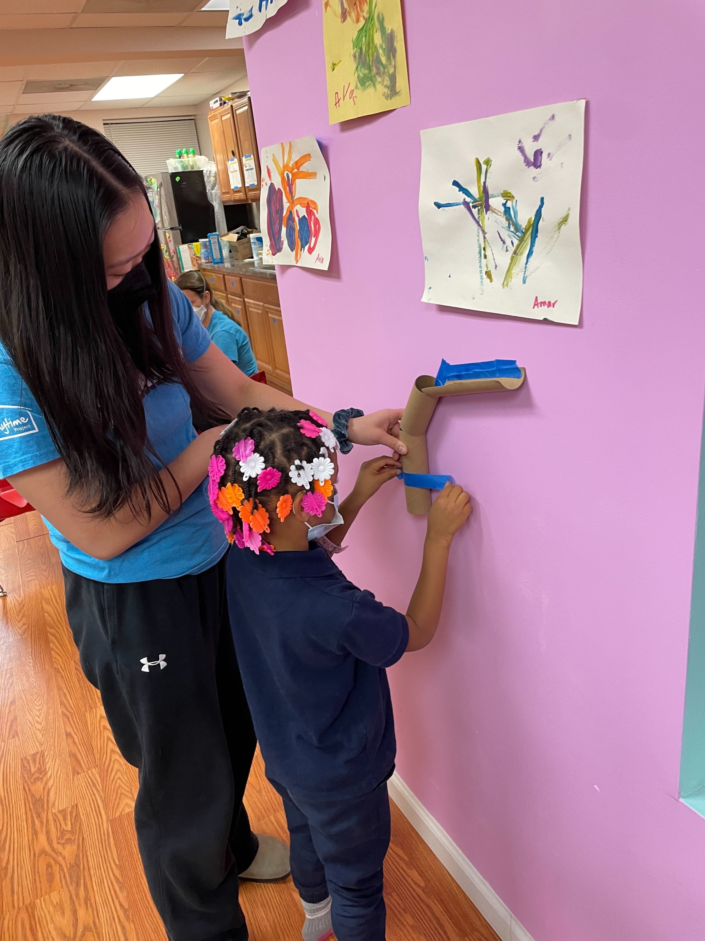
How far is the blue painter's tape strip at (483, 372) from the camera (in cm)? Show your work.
Opposite edges: (437, 372), (521, 372)
Physical size ≈ 11.2 cm
Apparent size = 521 − 437 = 84 px
Focal length ≈ 690 px
Depth = focal length × physical size ÷ apparent size = 690 × 11.2 ÷ 84 = 92.0 cm
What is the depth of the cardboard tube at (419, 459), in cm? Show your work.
Opposite edges: (520, 368), (414, 514)
Physical size ≈ 27.1 cm
Apparent size = √((520 − 414)² + (514 − 368)²) = 180 px
Depth = focal length × physical size ÷ apparent size = 690 × 27.1 ÷ 180 = 103.9 cm
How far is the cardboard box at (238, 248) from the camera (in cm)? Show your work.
Opposite edges: (229, 233), (251, 258)
Physical size ≈ 24.1 cm
Apparent size = √((251 − 229)² + (258 − 233)²) = 33 px
Depth = focal length × physical size ÷ apparent size = 690 × 24.1 ÷ 33 = 503.9 cm
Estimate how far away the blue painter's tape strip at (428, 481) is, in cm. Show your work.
Opposite edges: (398, 478), (453, 481)
Physical size ≈ 8.6 cm
Apparent size = √((453 − 398)² + (481 − 478)²) = 55 px
Depth = focal length × physical size ÷ apparent size = 690 × 8.6 ÷ 55 = 107.9 cm
